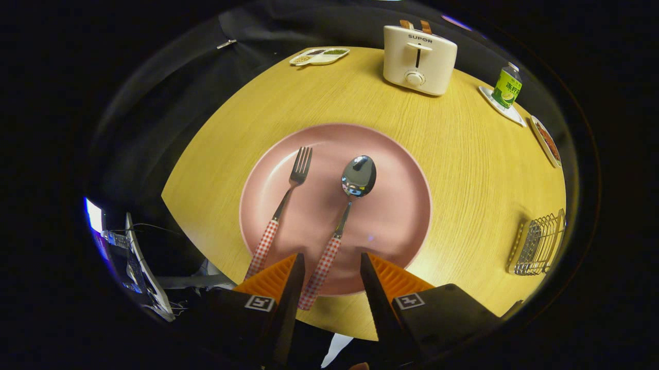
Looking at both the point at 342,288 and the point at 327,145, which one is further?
the point at 327,145

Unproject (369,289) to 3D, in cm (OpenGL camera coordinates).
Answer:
(2.5, -7.9, -9.9)

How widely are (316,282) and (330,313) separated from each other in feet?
0.253

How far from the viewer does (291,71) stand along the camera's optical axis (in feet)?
1.105

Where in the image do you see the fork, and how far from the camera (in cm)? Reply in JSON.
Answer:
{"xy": [298, 176], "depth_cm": 20.1}

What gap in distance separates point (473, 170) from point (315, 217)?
0.225 metres

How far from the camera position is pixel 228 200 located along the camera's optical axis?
0.718ft

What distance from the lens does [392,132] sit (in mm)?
215

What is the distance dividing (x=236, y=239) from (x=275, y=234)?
3.12 inches

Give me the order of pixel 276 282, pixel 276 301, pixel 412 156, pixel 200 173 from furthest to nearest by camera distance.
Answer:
1. pixel 200 173
2. pixel 412 156
3. pixel 276 282
4. pixel 276 301

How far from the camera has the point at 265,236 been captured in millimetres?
161

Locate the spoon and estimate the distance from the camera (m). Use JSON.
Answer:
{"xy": [347, 206], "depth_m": 0.182}

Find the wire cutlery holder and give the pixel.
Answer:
(537,244)

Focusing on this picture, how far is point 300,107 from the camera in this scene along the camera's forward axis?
263mm

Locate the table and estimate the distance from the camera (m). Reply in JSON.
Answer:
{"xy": [463, 143], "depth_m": 0.189}

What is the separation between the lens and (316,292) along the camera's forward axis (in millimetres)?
123

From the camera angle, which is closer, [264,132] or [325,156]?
[325,156]

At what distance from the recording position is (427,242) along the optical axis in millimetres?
161

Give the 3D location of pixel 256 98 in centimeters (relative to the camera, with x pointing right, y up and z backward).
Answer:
(-18.0, 24.9, -30.6)

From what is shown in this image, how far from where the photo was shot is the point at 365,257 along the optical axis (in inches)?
5.26

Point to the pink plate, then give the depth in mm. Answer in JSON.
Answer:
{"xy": [402, 206], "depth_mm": 172}

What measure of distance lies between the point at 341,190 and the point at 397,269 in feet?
0.376
